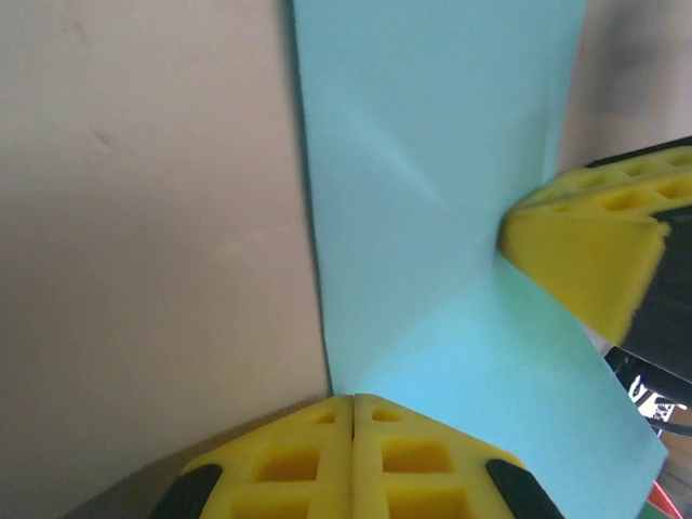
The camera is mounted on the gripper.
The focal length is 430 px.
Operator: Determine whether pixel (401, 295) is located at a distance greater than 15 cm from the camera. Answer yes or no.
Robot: No.
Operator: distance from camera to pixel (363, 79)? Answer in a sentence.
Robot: Pixel (363, 79) sits 7.6 cm from the camera.
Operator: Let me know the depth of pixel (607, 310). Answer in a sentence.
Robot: The camera sees pixel (607, 310) at a depth of 10.7 cm.
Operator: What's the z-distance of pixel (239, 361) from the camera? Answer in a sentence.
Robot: The camera is separated from pixel (239, 361) by 7.8 cm.
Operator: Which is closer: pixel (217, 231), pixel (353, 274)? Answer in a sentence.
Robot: Weighing pixel (217, 231) against pixel (353, 274) for camera distance, the nearer is pixel (217, 231).
